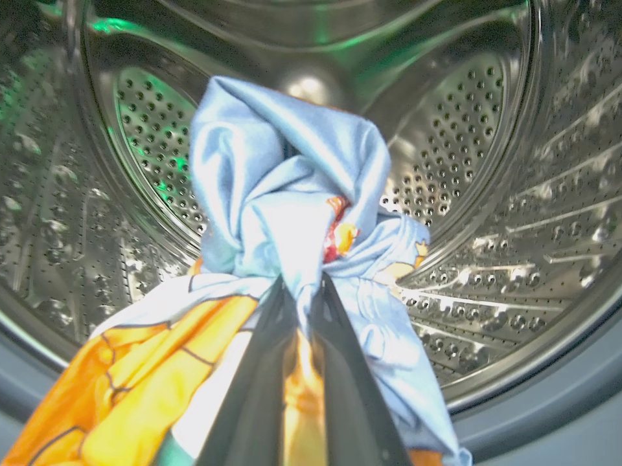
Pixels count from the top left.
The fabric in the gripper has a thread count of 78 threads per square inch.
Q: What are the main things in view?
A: A metal drum, patterned fabric, gripper fingers and a door rim.
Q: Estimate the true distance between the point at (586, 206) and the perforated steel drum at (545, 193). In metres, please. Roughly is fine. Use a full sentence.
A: The direct distance between the point at (586, 206) and the perforated steel drum at (545, 193) works out to 0.05 meters.
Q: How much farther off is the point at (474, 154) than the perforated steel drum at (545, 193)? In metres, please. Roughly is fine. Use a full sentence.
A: Depth-wise, the point at (474, 154) exceeds the perforated steel drum at (545, 193) by 0.06 meters.
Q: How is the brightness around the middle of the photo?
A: It is very bright, with parts of the fabric washed out.
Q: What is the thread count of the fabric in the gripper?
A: 78 threads per square inch
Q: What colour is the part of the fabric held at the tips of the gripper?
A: It is light blue.
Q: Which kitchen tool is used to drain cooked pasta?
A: A colander
